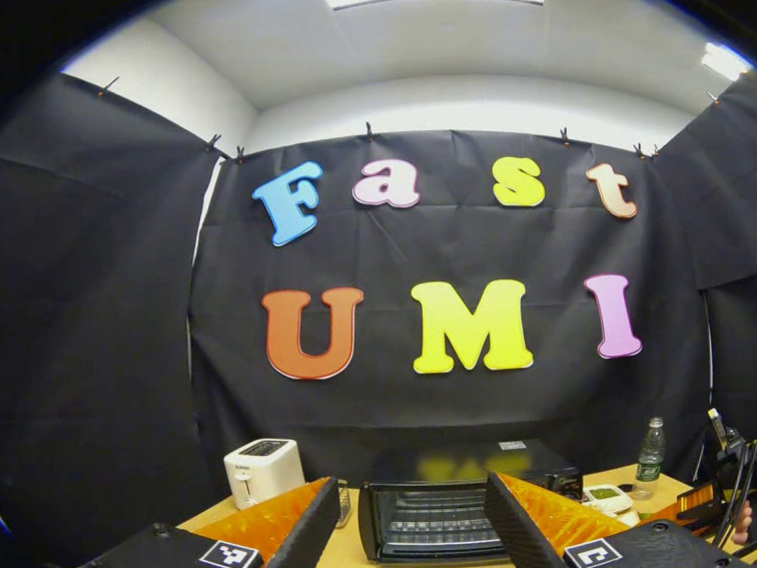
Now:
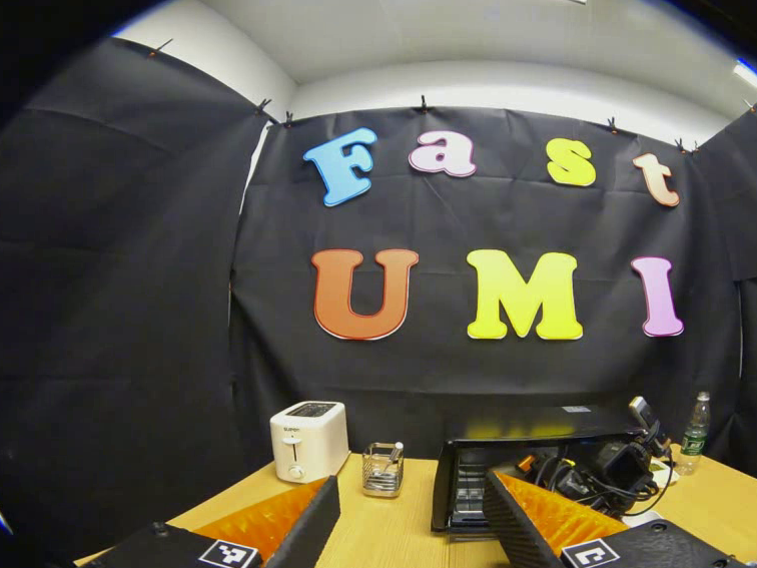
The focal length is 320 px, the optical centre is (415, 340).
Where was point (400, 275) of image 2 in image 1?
[345, 314]
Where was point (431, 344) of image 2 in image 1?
[379, 380]
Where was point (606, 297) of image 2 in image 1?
[557, 321]
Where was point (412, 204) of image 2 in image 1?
[356, 240]
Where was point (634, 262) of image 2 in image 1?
[587, 282]
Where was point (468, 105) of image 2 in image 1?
[414, 129]
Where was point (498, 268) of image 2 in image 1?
[443, 301]
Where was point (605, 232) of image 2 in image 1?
[555, 253]
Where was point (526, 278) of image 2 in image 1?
[472, 309]
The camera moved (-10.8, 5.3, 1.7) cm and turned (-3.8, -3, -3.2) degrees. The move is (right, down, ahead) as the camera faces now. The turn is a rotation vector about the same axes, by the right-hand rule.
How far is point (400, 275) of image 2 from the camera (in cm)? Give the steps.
Same point in image 1: (345, 314)
Lens distortion: too large to triangulate
Depth by eye ≈ 91.0 cm
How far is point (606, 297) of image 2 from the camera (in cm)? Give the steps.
Same point in image 1: (557, 321)
Lens distortion: too large to triangulate
Depth by eye ≈ 86.6 cm
